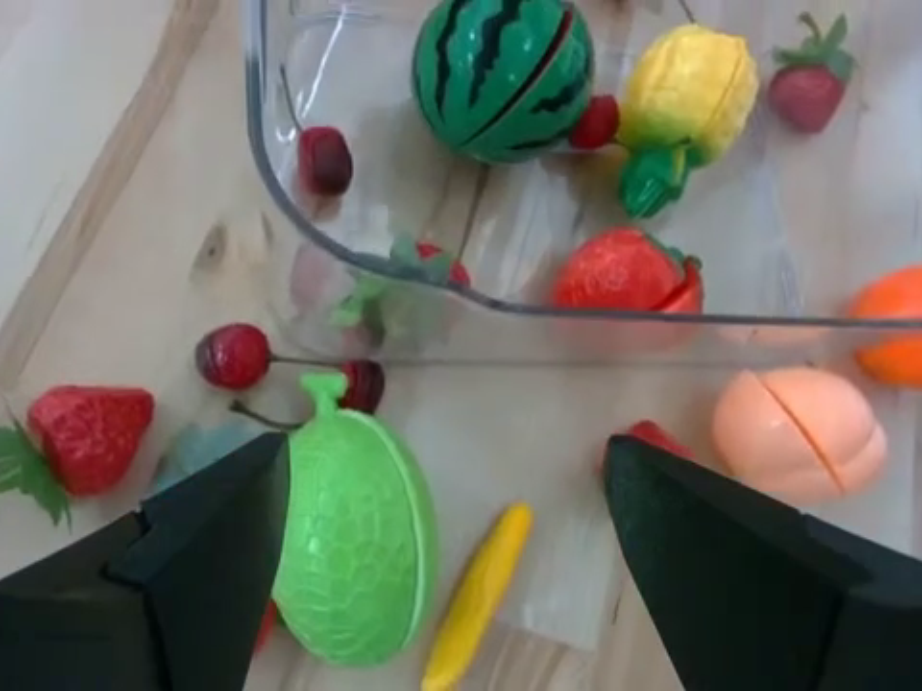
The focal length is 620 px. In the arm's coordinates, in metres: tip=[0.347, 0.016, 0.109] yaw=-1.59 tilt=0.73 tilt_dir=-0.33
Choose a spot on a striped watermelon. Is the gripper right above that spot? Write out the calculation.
Striped watermelon: at (500, 48)
Spot straight below the gripper: (370, 496)
Gap right in the picture ~ 0.033 m
Gap up in the picture ~ 0.134 m
Picture right, in the arm's axes = (cos(yaw), sin(yaw)) = (cos(-1.59), sin(-1.59)) = (-0.019, -1.000)
Picture up, in the arm's axes = (-sin(yaw), cos(yaw)) = (1.000, -0.019)
Move = gap right * picture right + gap up * picture up = 0.033 * (-0.019, -1.000) + 0.134 * (1.000, -0.019) = (0.133, -0.036) m
New position = tip + move = (0.347, 0.016) + (0.133, -0.036) = (0.480, -0.020) m
Length of the move = sqrt(0.133**2 + (-0.036)**2) = 0.138 m
Lined up (within 0.02 m)? 0.138 >= 0.02, so no
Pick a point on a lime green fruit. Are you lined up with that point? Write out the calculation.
Lime green fruit: at (360, 544)
Spot straight below the gripper: (370, 496)
Gap right in the picture ~ -0.003 m
Gap up in the picture ~ -0.012 m
Picture right, in the arm's axes = (cos(yaw), sin(yaw)) = (cos(-1.59), sin(-1.59)) = (-0.019, -1.000)
Picture up, in the arm's axes = (-sin(yaw), cos(yaw)) = (1.000, -0.019)
Move = gap right * picture right + gap up * picture up = -0.003 * (-0.019, -1.000) + (-0.012) * (1.000, -0.019) = (-0.012, 0.003) m
New position = tip + move = (0.347, 0.016) + (-0.012, 0.003) = (0.335, 0.019) m
Length of the move = sqrt((-0.012)**2 + 0.003**2) = 0.012 m
Lined up (within 0.02 m)? 0.012 < 0.02, so yes
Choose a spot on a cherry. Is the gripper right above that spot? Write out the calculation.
Cherry: at (325, 162)
Spot straight below the gripper: (370, 496)
Gap right in the picture ~ -0.014 m
Gap up in the picture ~ 0.114 m
Picture right, in the arm's axes = (cos(yaw), sin(yaw)) = (cos(-1.59), sin(-1.59)) = (-0.019, -1.000)
Picture up, in the arm's axes = (-sin(yaw), cos(yaw)) = (1.000, -0.019)
Move = gap right * picture right + gap up * picture up = -0.014 * (-0.019, -1.000) + 0.114 * (1.000, -0.019) = (0.114, 0.012) m
New position = tip + move = (0.347, 0.016) + (0.114, 0.012) = (0.461, 0.028) m
Length of the move = sqrt(0.114**2 + 0.012**2) = 0.115 m
Lined up (within 0.02 m)? 0.115 >= 0.02, so no
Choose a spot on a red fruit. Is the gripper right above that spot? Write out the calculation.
Red fruit: at (91, 421)
Spot straight below the gripper: (370, 496)
Gap right in the picture ~ -0.074 m
Gap up in the picture ~ 0.019 m
Picture right, in the arm's axes = (cos(yaw), sin(yaw)) = (cos(-1.59), sin(-1.59)) = (-0.019, -1.000)
Picture up, in the arm's axes = (-sin(yaw), cos(yaw)) = (1.000, -0.019)
Move = gap right * picture right + gap up * picture up = -0.074 * (-0.019, -1.000) + 0.019 * (1.000, -0.019) = (0.020, 0.074) m
New position = tip + move = (0.347, 0.016) + (0.020, 0.074) = (0.367, 0.090) m
Length of the move = sqrt(0.020**2 + 0.074**2) = 0.077 m
Lined up (within 0.02 m)? 0.077 >= 0.02, so no
